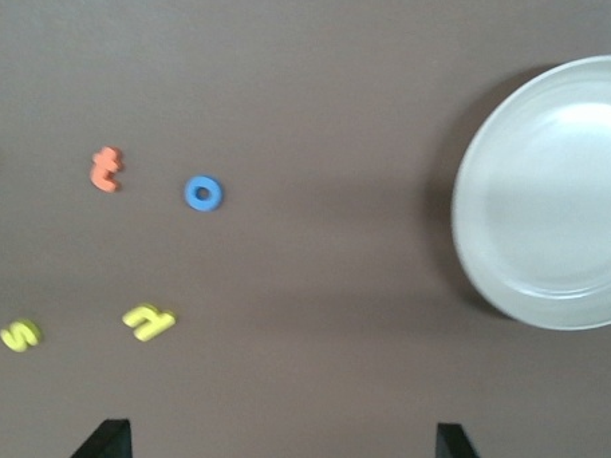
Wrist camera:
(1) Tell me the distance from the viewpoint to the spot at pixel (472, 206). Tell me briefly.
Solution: Maybe 37.2 cm.
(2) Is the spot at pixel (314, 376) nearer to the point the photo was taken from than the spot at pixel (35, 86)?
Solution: no
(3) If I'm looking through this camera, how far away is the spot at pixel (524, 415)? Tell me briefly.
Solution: About 43.1 cm from the camera.
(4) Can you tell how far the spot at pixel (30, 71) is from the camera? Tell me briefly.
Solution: 36.2 cm.
